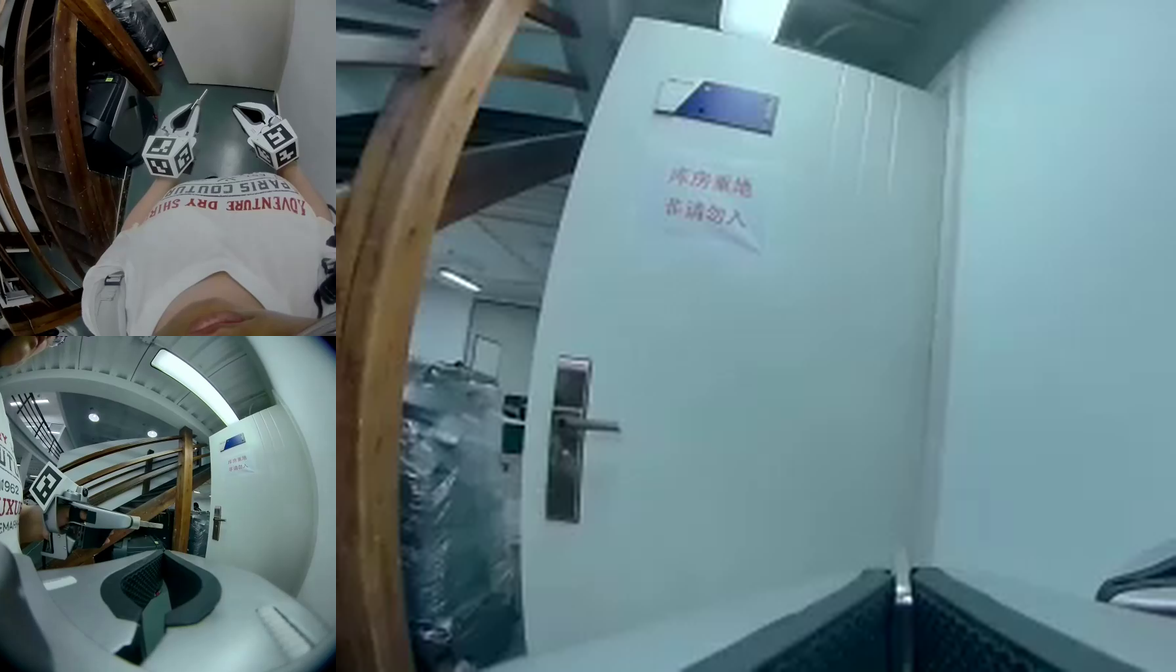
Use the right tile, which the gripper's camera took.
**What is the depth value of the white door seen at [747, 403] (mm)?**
Estimated at 987 millimetres.

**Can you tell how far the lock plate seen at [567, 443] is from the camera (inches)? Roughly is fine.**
Roughly 37 inches from the viewpoint.

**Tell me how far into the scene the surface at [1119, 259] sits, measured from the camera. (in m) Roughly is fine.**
The surface at [1119, 259] sits about 0.52 metres away.

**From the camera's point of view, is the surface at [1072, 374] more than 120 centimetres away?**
No.

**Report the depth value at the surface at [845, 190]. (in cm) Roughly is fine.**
About 107 centimetres.

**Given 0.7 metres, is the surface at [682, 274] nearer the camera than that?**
No.

